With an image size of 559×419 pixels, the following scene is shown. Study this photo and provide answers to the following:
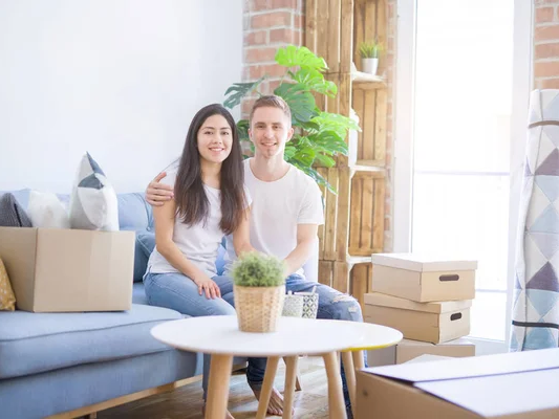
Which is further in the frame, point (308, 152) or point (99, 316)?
point (308, 152)

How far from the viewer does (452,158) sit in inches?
165

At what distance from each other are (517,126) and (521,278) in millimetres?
817

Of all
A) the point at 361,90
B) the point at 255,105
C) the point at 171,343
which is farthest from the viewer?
the point at 361,90

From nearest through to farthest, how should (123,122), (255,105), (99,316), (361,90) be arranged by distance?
(99,316) → (255,105) → (123,122) → (361,90)

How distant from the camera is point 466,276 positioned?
337cm

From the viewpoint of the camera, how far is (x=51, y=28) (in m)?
3.25

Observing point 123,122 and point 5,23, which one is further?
point 123,122

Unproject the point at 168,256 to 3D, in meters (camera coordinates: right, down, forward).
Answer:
(-0.37, 0.16, 2.60)

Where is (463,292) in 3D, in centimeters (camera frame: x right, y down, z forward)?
(79, 36, 335)

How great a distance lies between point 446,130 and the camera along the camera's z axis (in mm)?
4206

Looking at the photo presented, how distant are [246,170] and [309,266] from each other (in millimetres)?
525

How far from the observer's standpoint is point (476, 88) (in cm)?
410

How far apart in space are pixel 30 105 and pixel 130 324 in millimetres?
1326

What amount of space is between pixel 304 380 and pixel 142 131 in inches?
56.2

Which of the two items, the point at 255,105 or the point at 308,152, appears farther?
the point at 308,152

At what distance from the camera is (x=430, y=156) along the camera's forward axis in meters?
4.26

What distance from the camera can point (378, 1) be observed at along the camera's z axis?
4.35 meters

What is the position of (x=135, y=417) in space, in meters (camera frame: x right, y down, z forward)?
(-0.50, 0.72, 2.67)

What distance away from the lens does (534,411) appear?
4.14 ft

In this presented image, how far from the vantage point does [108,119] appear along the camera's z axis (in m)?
3.53

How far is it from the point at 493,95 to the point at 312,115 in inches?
40.2

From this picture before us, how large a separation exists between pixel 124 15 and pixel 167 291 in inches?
64.4
